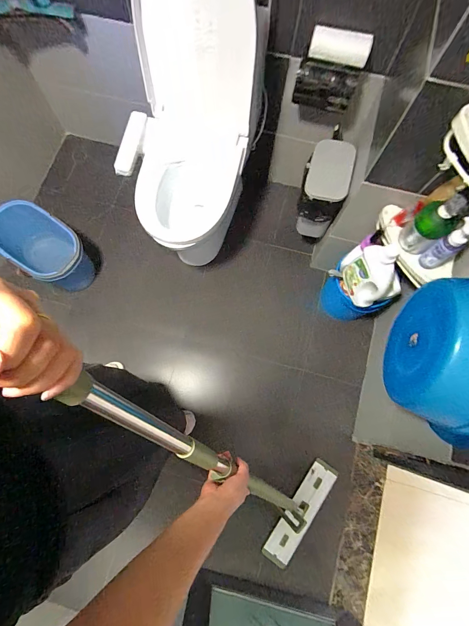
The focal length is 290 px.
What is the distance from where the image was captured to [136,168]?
47.21 inches

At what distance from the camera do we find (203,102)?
1245mm

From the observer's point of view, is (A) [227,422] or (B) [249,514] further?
(A) [227,422]

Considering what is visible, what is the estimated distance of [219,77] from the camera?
117.1 centimetres

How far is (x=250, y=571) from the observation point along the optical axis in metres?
1.063

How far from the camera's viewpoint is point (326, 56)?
103.8cm

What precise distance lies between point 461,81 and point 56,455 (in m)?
1.039

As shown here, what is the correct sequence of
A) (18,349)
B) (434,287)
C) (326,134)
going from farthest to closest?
(326,134) → (434,287) → (18,349)

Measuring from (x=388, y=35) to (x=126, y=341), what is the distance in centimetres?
158.2

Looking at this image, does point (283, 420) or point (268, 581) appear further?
point (283, 420)

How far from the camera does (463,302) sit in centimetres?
69.7

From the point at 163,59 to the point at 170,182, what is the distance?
36.4cm

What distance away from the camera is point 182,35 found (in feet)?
3.328

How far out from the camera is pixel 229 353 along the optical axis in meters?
1.521

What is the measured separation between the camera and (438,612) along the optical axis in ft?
4.109

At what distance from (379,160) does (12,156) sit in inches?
59.95

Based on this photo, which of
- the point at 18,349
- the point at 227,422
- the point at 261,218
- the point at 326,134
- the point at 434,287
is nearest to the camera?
the point at 18,349

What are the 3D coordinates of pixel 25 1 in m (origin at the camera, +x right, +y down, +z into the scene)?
(-0.761, -1.114, 1.137)

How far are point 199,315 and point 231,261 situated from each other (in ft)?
1.148

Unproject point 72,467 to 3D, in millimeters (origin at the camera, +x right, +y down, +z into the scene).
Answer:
(-233, 224, 380)

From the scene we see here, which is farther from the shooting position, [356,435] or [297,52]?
[356,435]

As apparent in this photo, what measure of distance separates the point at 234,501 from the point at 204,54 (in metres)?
1.360

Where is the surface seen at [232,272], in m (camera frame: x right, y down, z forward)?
(-0.016, -0.204, 1.605)
